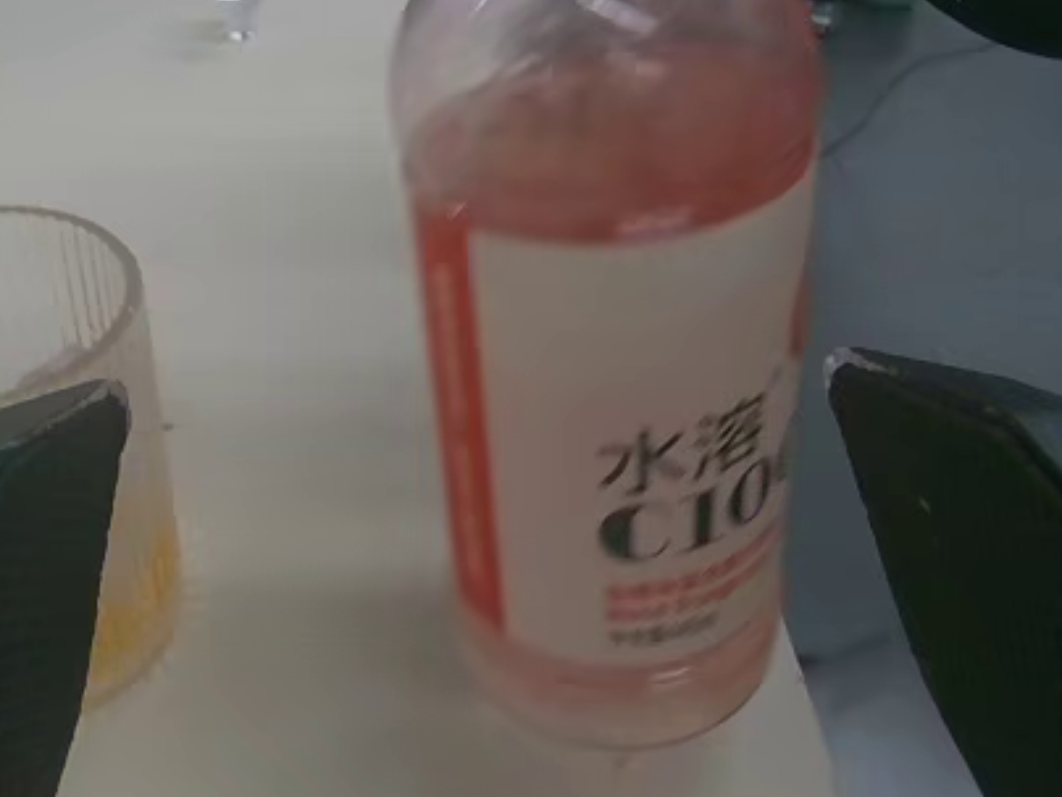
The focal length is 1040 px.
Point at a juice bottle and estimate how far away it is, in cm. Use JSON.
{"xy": [608, 74], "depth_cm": 13.8}
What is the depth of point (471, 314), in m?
0.159
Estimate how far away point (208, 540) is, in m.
0.271
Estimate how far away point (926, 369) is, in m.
0.089
